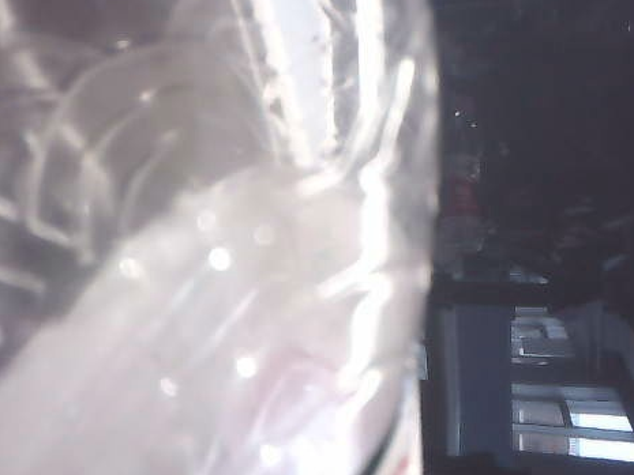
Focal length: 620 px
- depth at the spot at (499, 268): 48 cm
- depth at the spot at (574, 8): 44 cm
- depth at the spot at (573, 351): 48 cm
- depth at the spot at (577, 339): 48 cm
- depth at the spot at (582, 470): 49 cm
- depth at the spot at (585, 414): 48 cm
